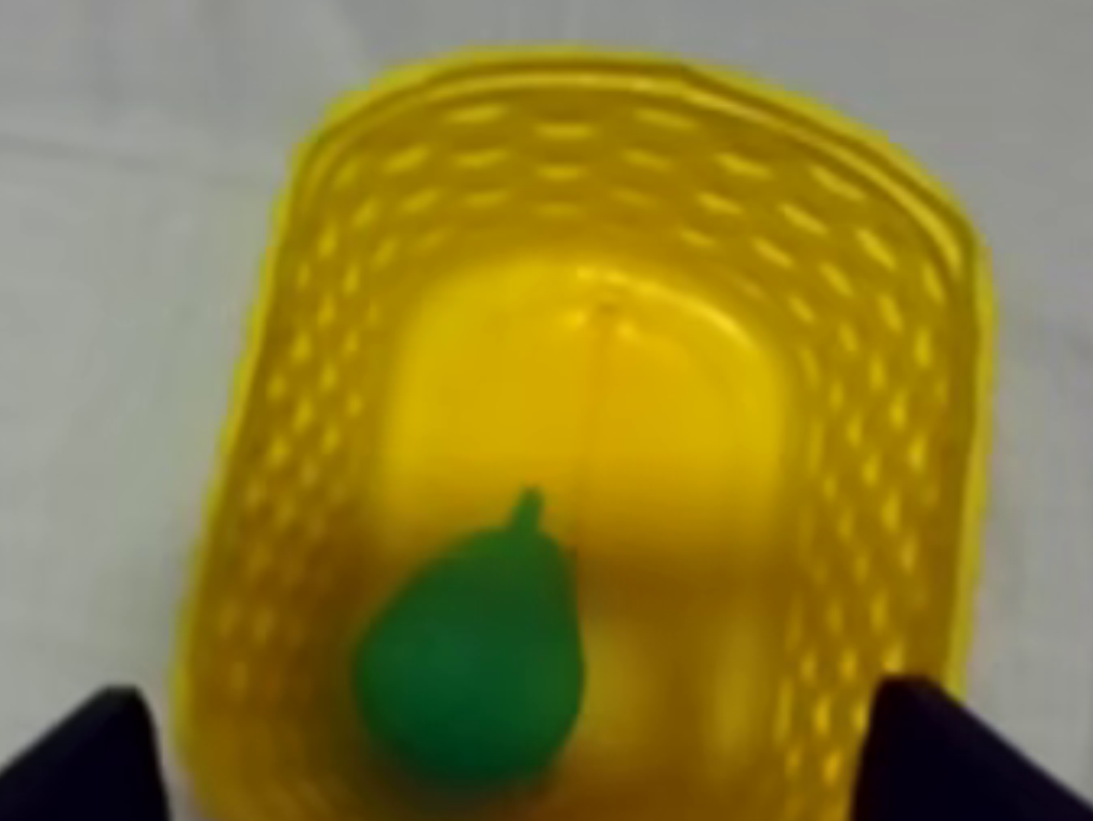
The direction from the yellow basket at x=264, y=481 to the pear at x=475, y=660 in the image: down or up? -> Down.
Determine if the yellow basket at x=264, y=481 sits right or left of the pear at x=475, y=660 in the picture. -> Left.
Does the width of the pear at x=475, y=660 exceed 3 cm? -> Yes.
